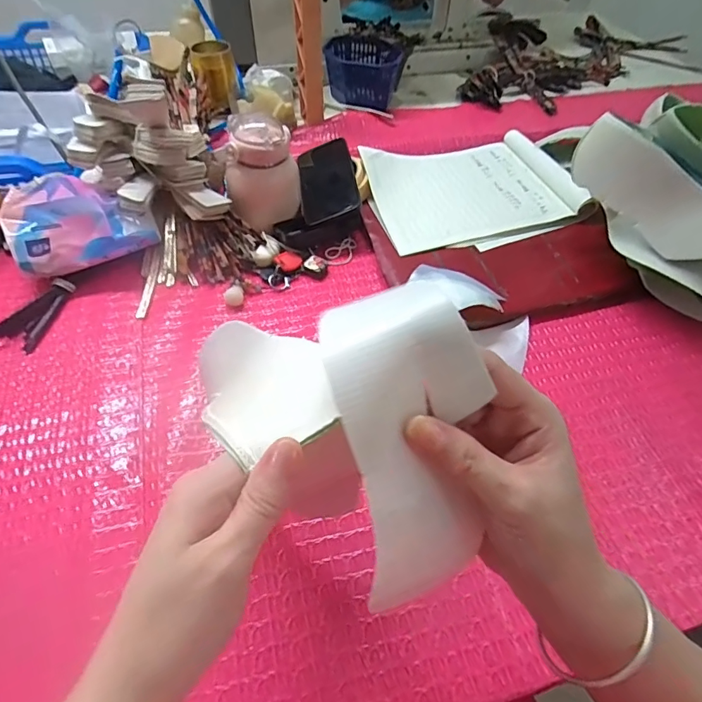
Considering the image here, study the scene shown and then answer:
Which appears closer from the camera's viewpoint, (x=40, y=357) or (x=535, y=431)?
(x=535, y=431)

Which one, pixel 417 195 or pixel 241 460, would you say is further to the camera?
pixel 417 195

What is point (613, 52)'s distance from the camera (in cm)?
99.2

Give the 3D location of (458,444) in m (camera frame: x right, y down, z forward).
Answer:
(0.042, 0.036, 0.183)

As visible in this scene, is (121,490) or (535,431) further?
(121,490)

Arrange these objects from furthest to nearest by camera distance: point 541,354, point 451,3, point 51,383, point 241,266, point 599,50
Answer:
1. point 599,50
2. point 451,3
3. point 241,266
4. point 541,354
5. point 51,383

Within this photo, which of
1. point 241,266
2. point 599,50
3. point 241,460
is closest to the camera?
point 241,460

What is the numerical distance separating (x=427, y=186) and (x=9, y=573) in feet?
2.061

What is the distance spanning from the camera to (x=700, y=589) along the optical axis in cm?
37.1

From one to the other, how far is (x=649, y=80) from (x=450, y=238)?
2.193 ft

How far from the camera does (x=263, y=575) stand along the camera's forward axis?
36.5 centimetres

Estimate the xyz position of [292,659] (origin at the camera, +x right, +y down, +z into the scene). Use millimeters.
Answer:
(-42, 222, 338)

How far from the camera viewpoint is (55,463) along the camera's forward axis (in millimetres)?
420

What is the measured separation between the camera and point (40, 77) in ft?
3.087

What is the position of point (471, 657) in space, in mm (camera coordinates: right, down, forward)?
(88, 223, 342)

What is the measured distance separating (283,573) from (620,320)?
0.473m

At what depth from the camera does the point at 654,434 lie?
0.459m

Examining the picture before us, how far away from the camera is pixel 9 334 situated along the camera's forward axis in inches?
19.89

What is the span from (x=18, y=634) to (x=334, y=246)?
1.625ft

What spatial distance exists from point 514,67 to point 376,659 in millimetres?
957

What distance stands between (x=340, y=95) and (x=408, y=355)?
2.482 feet

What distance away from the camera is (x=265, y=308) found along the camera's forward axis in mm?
551

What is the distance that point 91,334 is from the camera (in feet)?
1.681
